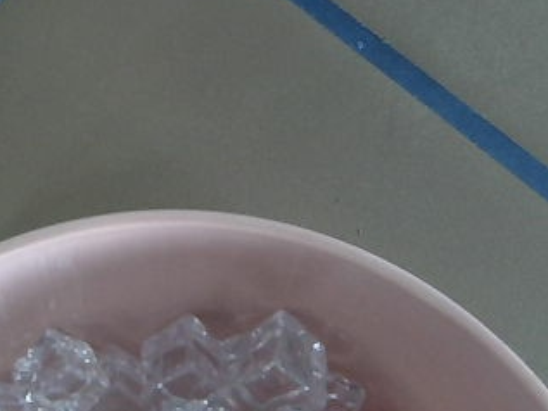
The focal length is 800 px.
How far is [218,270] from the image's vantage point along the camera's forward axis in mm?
199

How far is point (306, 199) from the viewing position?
0.930 ft

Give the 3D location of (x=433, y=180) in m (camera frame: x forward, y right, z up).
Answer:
(0.293, 0.056, 0.009)

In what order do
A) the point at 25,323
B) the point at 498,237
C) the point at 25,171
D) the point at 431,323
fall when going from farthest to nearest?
the point at 498,237 → the point at 25,171 → the point at 25,323 → the point at 431,323

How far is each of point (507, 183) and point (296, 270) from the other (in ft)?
0.434

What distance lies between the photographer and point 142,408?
21.8 centimetres

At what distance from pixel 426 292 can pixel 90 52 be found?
15.8 cm

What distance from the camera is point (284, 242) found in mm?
182

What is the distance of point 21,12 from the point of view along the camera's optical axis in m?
0.281

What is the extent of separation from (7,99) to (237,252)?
12.8cm

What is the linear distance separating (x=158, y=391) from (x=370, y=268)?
0.245 feet

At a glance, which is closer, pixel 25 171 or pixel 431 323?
pixel 431 323

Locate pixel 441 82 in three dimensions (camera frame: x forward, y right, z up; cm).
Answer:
(30.2, 6.1, 4.6)

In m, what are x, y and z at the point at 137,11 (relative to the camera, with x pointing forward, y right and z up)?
(0.288, -0.050, 0.071)

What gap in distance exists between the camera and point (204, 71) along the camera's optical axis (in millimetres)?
287

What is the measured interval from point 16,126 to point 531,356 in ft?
0.638

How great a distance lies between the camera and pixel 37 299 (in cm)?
20.1

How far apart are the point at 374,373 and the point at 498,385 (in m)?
0.041

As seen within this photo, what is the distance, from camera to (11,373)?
0.712 ft

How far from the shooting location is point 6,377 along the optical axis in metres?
0.217

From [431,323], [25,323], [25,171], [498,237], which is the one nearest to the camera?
[431,323]

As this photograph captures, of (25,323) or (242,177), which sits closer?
(25,323)

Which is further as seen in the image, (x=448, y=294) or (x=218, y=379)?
(x=448, y=294)
